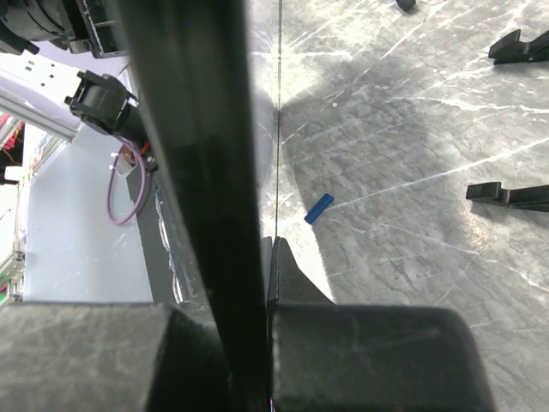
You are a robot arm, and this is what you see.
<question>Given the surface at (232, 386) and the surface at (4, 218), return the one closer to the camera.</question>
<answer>The surface at (232, 386).</answer>
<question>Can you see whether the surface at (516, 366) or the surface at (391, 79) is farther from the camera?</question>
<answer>The surface at (391, 79).</answer>
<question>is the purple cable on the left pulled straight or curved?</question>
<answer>it's curved into a loop.</answer>
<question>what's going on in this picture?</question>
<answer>a close-up robot camera view looks past dark gripper parts at a grey marbled surface with a small blue piece and some black parts on it, with a purple cable and other equipment off to the left.</answer>
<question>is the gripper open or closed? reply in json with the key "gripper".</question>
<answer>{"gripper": "closed"}</answer>
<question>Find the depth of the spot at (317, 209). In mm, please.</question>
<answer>393 millimeters.</answer>
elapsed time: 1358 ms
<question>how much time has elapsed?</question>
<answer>1358 ms</answer>
